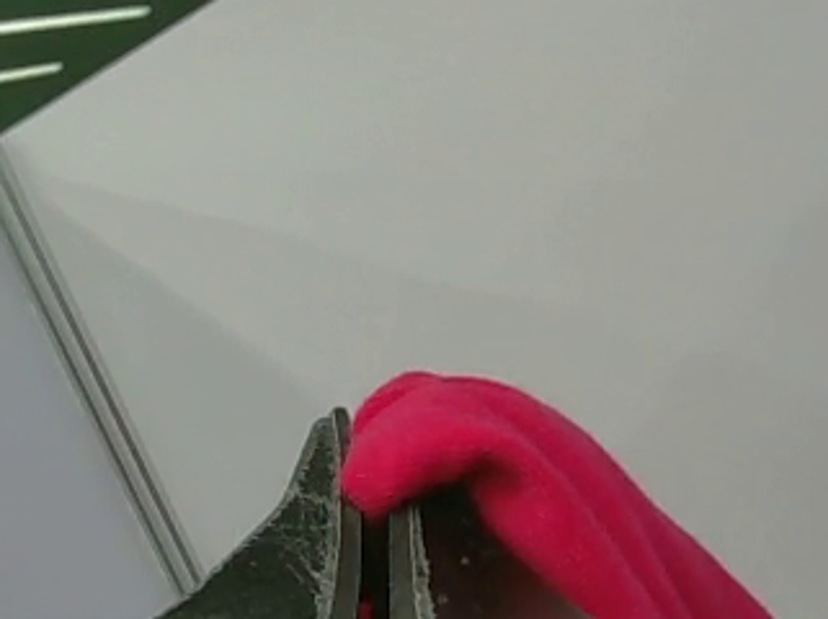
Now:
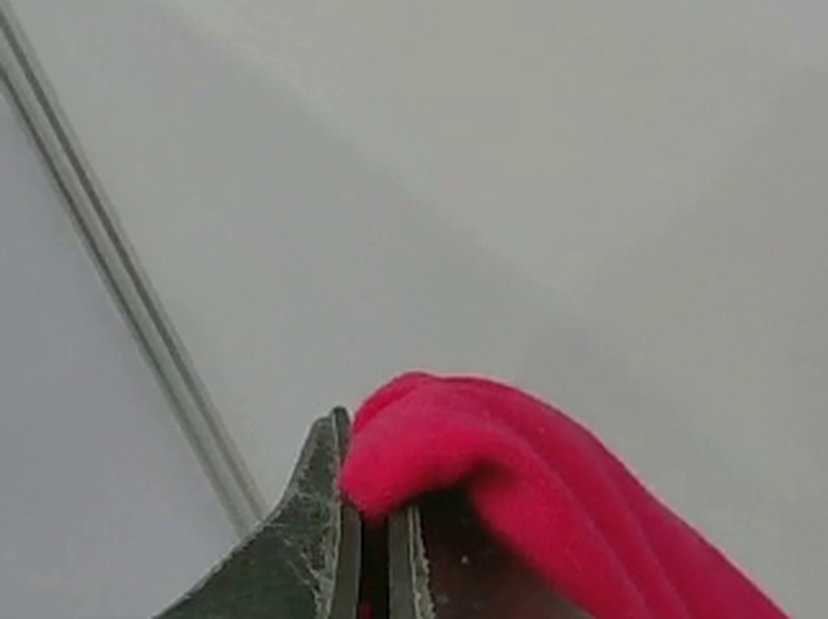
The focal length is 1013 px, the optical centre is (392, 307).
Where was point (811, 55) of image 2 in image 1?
[680, 339]
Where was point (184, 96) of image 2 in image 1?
[216, 384]
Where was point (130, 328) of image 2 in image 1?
[170, 580]
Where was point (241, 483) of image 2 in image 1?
out of view
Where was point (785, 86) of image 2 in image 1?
[666, 363]
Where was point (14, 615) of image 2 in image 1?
out of view
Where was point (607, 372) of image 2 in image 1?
hidden
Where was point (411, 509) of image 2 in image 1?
on the gripper
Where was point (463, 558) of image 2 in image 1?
on the gripper
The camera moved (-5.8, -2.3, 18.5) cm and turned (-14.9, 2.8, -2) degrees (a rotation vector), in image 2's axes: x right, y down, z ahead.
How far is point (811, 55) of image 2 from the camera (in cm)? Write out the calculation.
In image 1: (680, 339)
Lens distortion: small
Corrected for the turn = (680, 339) rotated by (14.9, -2.8, 2) degrees = (637, 82)
Disparity in x = 637 - 811 = -174 px
Pixels from centre = 637 - 392 = 245 px
Depth = (focal length * move right - pixels from centre * move ahead) / disparity = (1013 * (-5.8) - 245 * 18.5) / (-174) = (-5875.4 - 4532.5) / (-174) = -10407.9 / (-174) = 59.8 cm
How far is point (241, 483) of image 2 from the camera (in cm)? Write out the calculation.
In image 1: out of view, so can't triangulate
Estimated depth ~ 106.2 cm
